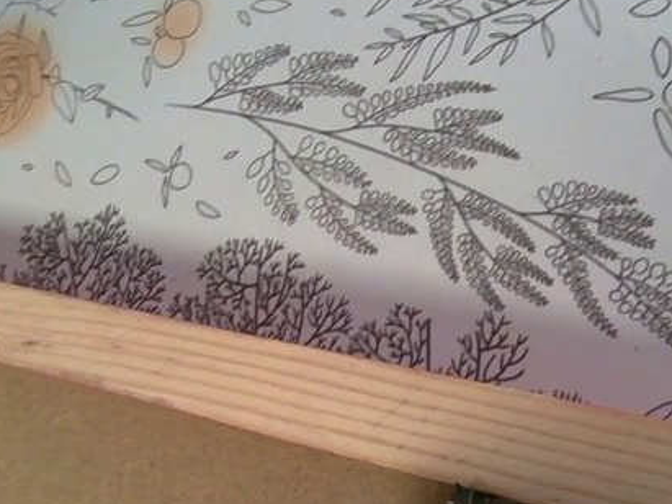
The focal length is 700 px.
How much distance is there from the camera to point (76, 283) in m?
0.15

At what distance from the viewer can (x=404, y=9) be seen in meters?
0.14

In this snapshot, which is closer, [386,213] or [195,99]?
[386,213]

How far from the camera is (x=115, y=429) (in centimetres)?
14.0

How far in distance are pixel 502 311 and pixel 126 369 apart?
65mm

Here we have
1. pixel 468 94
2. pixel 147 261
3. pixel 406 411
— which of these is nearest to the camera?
pixel 406 411

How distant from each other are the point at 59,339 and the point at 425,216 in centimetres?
7.1

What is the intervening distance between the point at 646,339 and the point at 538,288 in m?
0.02

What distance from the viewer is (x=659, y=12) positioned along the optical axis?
4.55 inches

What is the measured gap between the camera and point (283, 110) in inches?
5.64

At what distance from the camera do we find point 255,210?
0.459 feet

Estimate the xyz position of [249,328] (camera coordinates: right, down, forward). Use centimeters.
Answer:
(-1.6, 1.4, 13.4)

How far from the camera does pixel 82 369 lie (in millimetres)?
127

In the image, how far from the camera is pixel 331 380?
109mm

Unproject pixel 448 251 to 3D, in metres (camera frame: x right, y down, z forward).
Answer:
(0.020, 0.000, 0.121)

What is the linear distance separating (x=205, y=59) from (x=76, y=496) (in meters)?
0.09

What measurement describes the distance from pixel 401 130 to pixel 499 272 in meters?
0.03

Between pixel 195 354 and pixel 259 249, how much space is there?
2.6 centimetres

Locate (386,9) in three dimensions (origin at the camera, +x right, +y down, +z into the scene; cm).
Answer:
(1.0, -4.7, 13.9)

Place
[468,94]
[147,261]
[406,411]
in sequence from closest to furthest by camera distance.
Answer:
[406,411]
[468,94]
[147,261]

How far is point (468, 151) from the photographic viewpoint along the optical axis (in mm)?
124

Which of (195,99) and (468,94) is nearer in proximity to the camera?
(468,94)

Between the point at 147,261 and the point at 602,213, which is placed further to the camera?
the point at 147,261
